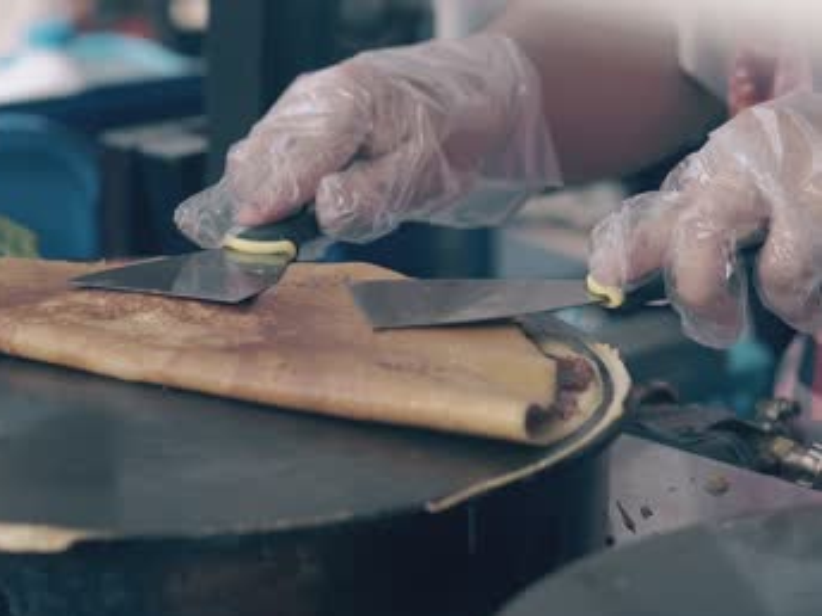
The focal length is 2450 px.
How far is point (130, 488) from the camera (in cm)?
90.5
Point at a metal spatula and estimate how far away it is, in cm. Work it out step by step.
Position in the image: (483, 299)
Endpoints: (357, 304), (665, 292)
Size in the image = sqrt((665 - 357)**2 + (304 - 292)**2) = 308 px
Real size ~ 13.4 cm
Depth = focal length * real size / size in the image = 2450 * 13.4 / 308 = 106.6 cm
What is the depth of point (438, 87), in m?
1.29
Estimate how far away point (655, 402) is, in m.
1.16
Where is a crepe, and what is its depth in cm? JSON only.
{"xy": [256, 345], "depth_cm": 101.5}
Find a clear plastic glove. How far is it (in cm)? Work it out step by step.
Position in the image: (390, 144)
Endpoints: (180, 211), (538, 106)
Size in the image = sqrt((538 - 180)**2 + (211 - 106)**2) = 373 px
Real size ~ 19.0 cm
Depth = focal length * real size / size in the image = 2450 * 19.0 / 373 = 124.8 cm
